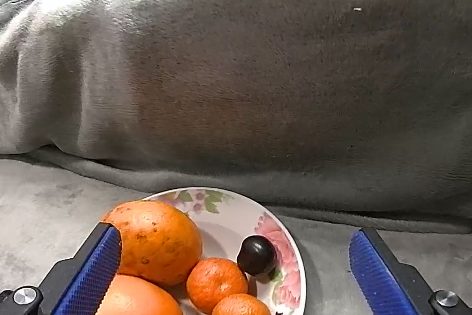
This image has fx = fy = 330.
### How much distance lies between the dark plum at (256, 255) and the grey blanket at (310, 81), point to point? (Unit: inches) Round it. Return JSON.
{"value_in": 4}

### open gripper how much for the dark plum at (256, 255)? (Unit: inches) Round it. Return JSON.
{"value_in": 1}

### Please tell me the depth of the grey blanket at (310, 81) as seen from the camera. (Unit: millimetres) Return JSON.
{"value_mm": 188}

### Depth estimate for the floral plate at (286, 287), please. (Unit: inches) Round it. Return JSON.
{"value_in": 8}

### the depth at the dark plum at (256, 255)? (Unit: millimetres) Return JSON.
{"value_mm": 203}

